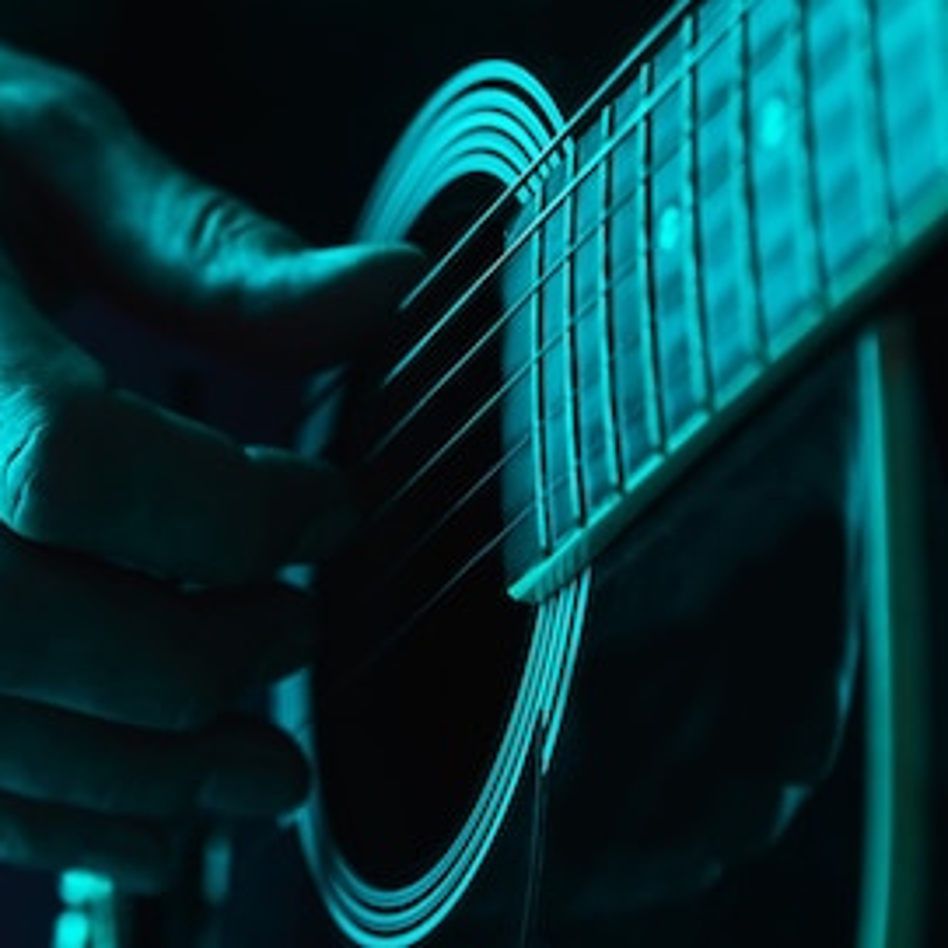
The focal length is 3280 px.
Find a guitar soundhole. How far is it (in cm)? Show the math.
Location: (421, 571)
Edges: (393, 886), (456, 187)
Size in pixels = sqrt((456 - 393)**2 + (886 - 187)**2) = 702 px
Actual size ~ 9.8 cm
Depth = focal length * actual size / size in pixels = 3280 * 9.8 / 702 = 45.8 cm
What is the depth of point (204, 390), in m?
0.567
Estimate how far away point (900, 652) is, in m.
0.340
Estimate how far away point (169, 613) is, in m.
0.456
